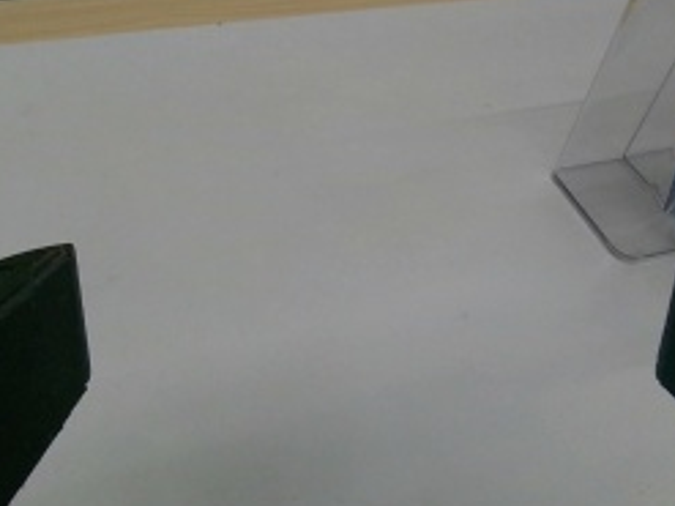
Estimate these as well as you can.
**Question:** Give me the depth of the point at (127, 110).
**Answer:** roughly 11.6 inches

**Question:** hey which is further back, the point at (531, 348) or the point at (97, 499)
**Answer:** the point at (531, 348)

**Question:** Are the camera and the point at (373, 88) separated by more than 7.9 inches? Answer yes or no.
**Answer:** yes

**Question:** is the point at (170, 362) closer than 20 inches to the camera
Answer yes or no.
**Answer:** yes

